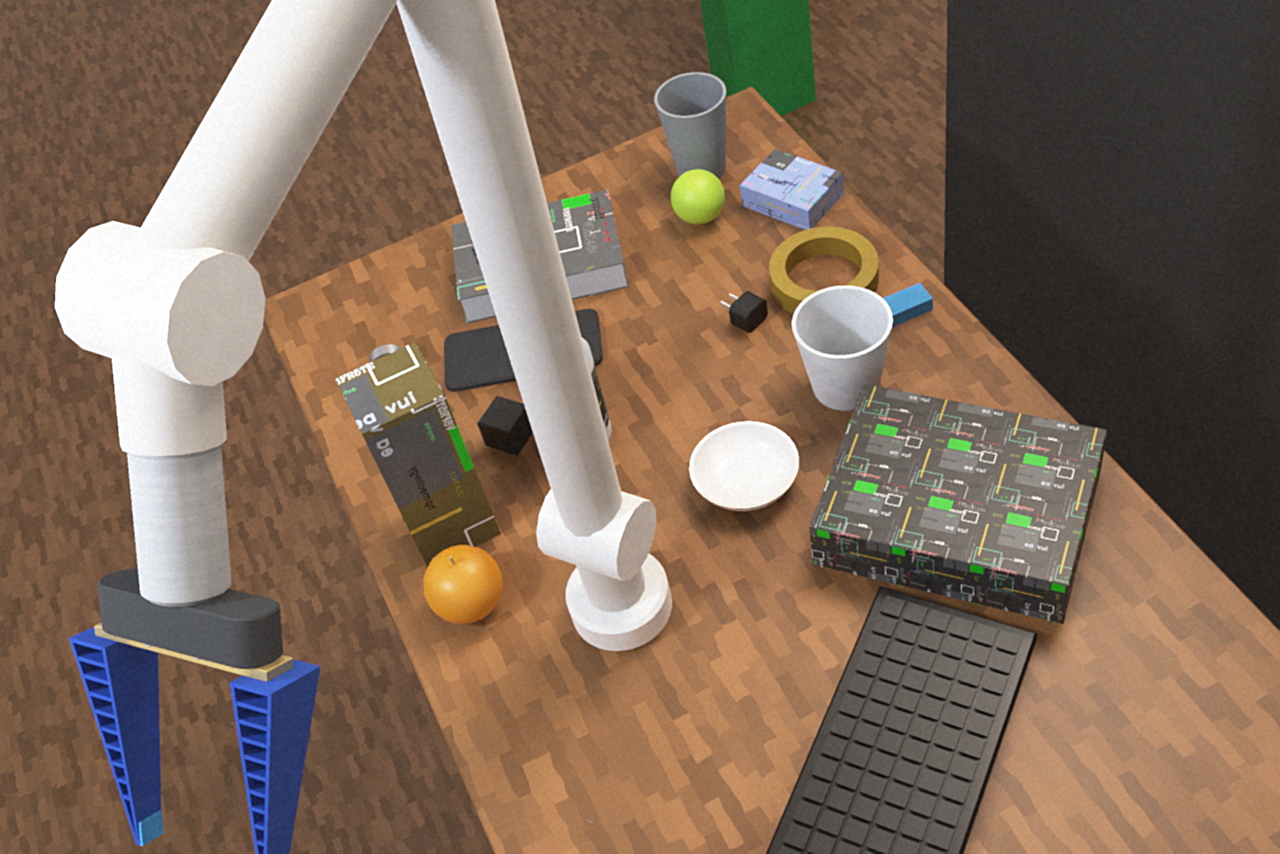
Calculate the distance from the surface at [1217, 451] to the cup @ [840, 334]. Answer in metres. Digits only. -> 0.54
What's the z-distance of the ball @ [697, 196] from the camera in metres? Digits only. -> 1.44
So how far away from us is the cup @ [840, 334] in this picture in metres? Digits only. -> 1.30
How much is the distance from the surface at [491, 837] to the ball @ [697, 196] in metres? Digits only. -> 0.68
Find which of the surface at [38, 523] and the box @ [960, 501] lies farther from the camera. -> surface at [38, 523]
